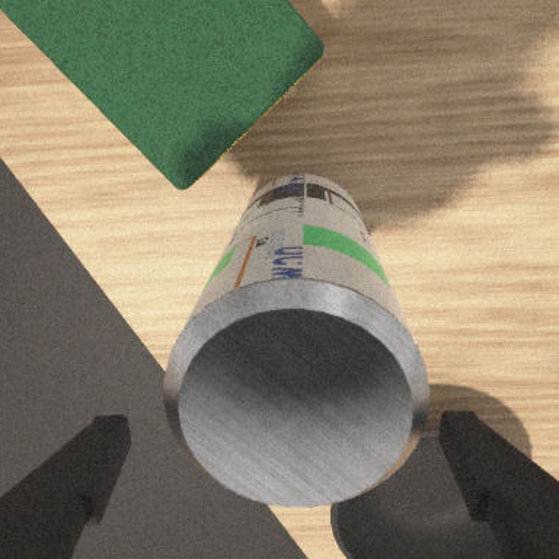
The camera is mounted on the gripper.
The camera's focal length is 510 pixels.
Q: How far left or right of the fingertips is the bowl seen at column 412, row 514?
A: About 7 cm to the right, I think.
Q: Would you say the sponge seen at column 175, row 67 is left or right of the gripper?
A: Left for the sponge seen at column 175, row 67.
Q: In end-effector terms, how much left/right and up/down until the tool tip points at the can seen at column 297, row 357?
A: Go 0 cm to the right and 2 cm up.
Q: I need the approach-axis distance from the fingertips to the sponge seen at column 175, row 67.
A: It's 9 cm.
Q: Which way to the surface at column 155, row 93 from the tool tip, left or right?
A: I'm going with left.
